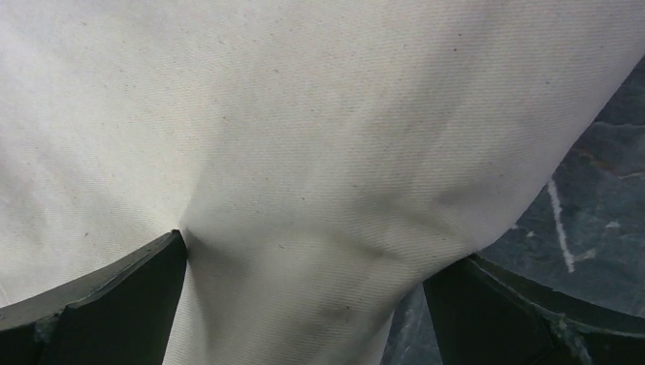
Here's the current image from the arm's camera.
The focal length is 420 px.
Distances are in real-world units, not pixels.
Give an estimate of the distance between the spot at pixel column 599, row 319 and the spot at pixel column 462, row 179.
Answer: 48 mm
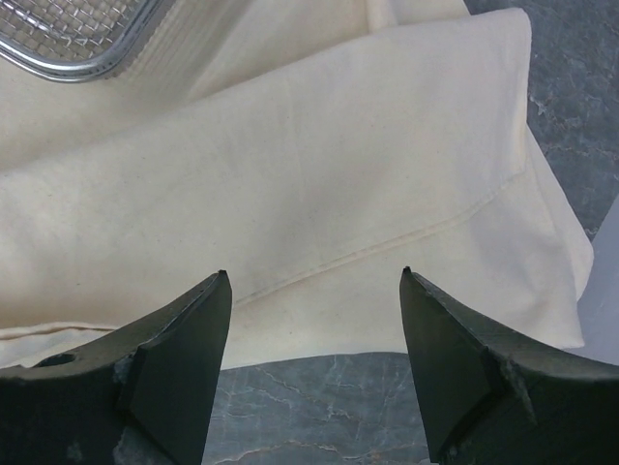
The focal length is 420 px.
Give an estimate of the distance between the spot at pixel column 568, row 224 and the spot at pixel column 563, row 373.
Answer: 344 mm
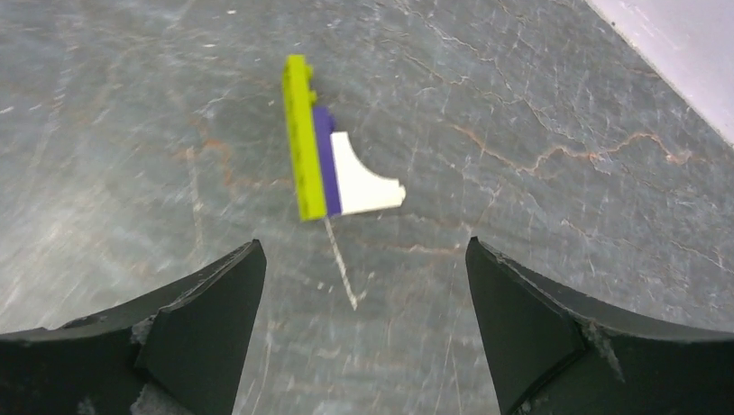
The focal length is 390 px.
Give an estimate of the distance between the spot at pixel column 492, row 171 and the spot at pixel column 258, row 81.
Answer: 182 mm
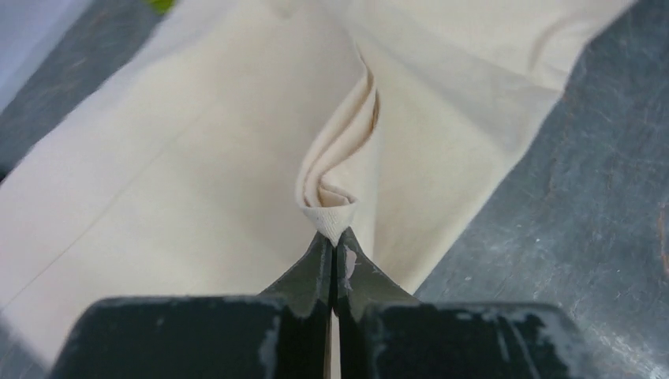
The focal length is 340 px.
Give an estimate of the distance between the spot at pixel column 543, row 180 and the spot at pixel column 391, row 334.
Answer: 365 mm
